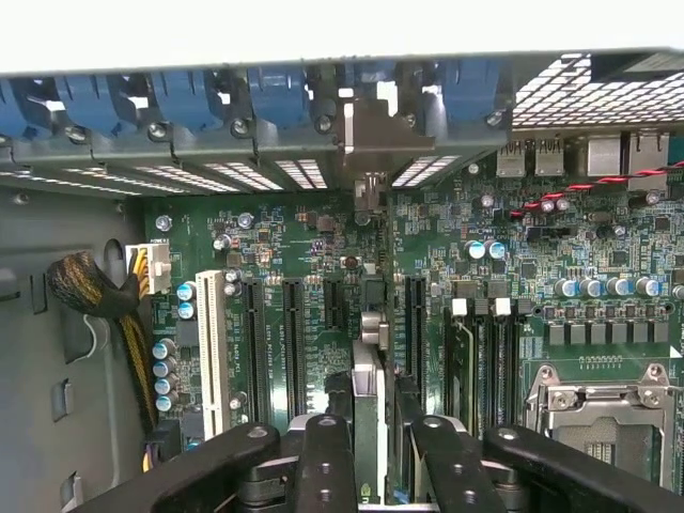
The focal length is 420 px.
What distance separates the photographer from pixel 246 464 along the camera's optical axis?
9.3cm

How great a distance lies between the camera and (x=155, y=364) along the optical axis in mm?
209

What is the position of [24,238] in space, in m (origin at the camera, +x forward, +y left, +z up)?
(0.142, 0.108, 0.008)

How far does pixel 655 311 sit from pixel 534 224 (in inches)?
3.01

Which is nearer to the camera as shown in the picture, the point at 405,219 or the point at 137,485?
the point at 137,485

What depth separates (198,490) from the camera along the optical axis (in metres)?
0.084

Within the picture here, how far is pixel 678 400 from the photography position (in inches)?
8.43

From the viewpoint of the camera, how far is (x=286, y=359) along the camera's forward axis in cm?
21.5

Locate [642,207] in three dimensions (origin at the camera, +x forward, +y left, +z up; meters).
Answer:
(0.203, -0.147, 0.026)

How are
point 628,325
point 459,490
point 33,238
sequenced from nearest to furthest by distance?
point 459,490
point 33,238
point 628,325

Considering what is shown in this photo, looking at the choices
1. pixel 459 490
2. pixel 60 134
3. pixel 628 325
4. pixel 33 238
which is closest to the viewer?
pixel 459 490

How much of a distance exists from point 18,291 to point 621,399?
267mm

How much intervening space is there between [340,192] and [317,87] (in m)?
0.112

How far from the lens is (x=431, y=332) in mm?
213

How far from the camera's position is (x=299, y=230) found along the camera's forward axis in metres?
0.211

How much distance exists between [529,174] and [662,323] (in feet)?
0.329

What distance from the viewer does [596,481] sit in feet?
0.267

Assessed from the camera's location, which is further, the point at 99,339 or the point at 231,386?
the point at 231,386

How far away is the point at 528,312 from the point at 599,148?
0.255 ft

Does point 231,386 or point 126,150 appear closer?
point 126,150

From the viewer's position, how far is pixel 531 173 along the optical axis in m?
0.194

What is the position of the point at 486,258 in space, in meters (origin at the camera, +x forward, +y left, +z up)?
(0.211, -0.073, 0.002)

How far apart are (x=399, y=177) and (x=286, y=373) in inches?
4.54
